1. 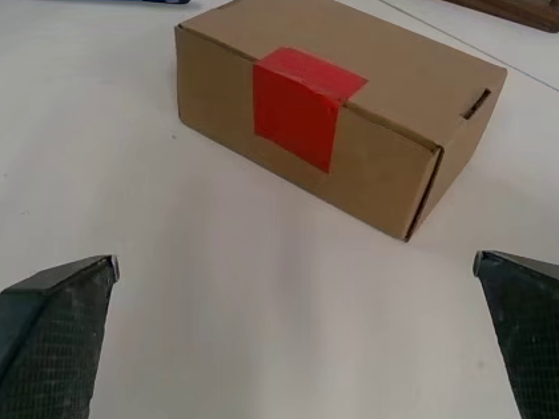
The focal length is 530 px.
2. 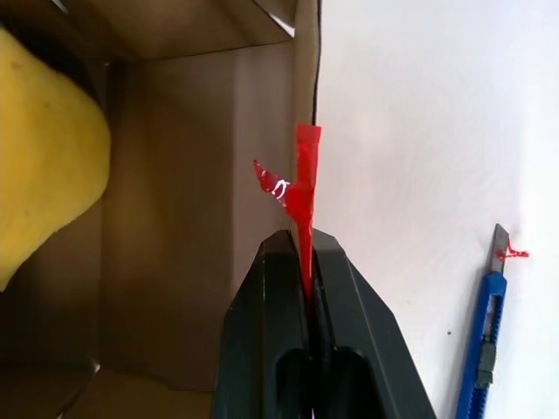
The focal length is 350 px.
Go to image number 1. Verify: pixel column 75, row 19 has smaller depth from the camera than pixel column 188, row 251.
No.

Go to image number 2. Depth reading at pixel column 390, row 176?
0.185 metres.

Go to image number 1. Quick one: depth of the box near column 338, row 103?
0.232 metres.

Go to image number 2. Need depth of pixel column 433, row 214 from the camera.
0.188 metres.

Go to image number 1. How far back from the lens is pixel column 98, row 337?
0.093 metres.

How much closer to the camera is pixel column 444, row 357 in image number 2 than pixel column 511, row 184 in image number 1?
0.107 metres.

